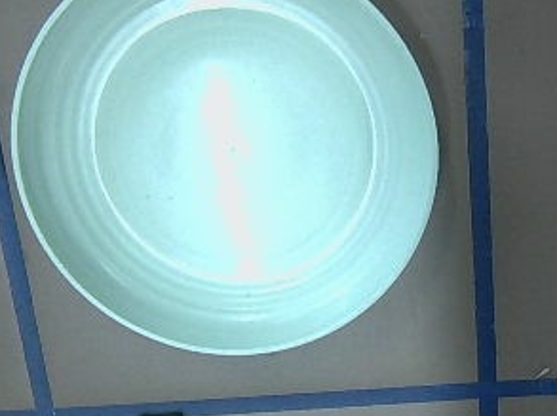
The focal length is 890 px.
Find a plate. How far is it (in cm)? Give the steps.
Position in the image: (225, 133)
Endpoints: (12, 147), (436, 147)
Size in pixels = 436 - 12 = 424 px
Actual size ≈ 19.7 cm
Distance = focal length × actual size / size in pixels = 890 × 19.7 / 424 = 41.4 cm
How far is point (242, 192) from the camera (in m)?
0.434
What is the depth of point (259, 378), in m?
0.472
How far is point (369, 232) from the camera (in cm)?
43.3
